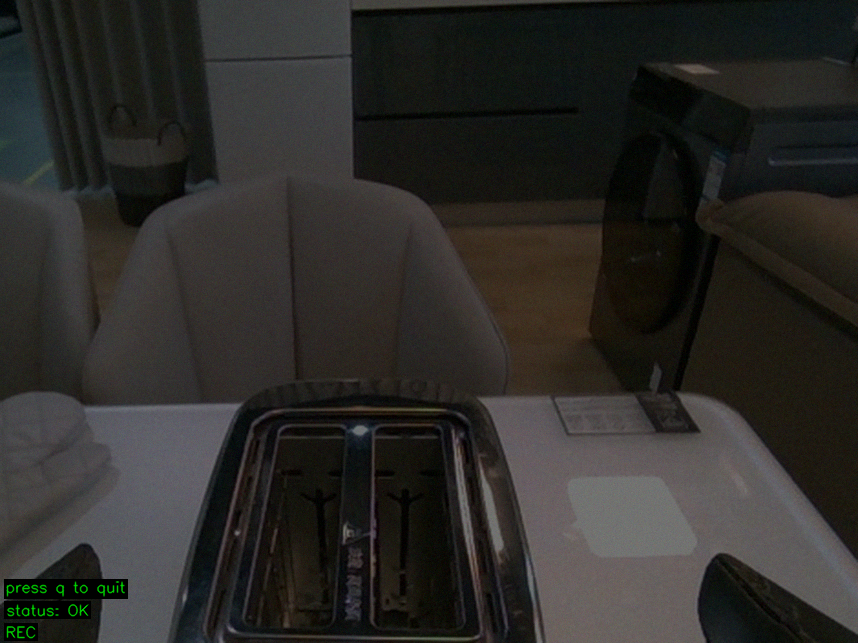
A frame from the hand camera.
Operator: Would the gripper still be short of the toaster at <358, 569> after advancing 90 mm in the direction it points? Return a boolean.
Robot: True
